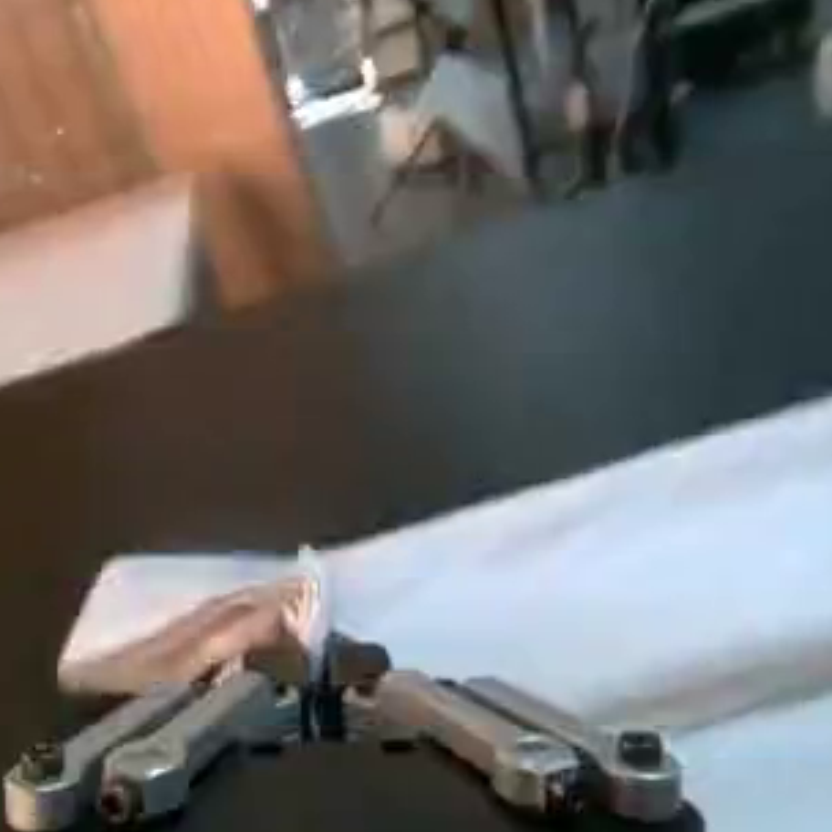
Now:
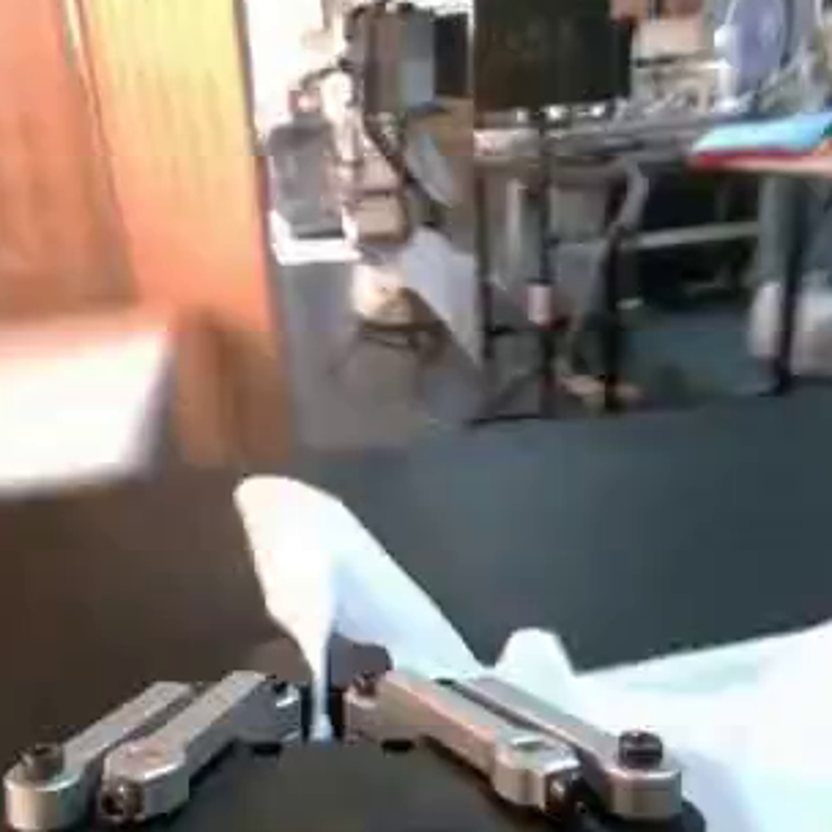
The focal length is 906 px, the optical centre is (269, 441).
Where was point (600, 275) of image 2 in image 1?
[641, 61]
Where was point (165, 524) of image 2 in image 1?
[217, 372]
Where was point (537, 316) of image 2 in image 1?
[578, 118]
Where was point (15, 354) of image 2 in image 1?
[47, 253]
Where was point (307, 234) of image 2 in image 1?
[326, 91]
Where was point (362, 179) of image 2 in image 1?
[374, 18]
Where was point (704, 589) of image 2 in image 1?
[785, 319]
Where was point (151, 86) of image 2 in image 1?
out of view
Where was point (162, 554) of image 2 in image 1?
[218, 399]
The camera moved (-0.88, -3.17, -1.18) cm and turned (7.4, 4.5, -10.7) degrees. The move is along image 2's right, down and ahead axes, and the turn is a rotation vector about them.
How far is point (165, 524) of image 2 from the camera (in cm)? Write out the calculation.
In image 1: (217, 372)
Lens distortion: small
With the camera's turn undone = (217, 372) rotated by (-7.4, -4.5, 10.7) degrees = (149, 473)
Parallax in y = 473 − 524 = -51 px
Pixels from centre = 473 − 441 = 32 px
Depth = (focal length × move down − pixels from centre × move ahead) / parallax = (906 × (-3.17) − 32 × (-1.18)) / (-51) = (-2872.02 − (-37.76)) / (-51) = -2834.26 / (-51) = 55.6 cm
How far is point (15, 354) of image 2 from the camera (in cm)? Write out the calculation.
In image 1: (47, 253)
Lens distortion: small
With the camera's turn undone = (47, 253) rotated by (-7.4, -4.5, 10.7) degrees = (4, 325)
Parallax in y = 325 − 354 = -29 px
Pixels from centre = 325 − 441 = -116 px
Depth = (focal length × move down − pixels from centre × move ahead) / parallax = (906 × (-3.17) − (-116) × (-1.18)) / (-29) = (-2872.02 − 136.88) / (-29) = -3008.9 / (-29) = 103.8 cm
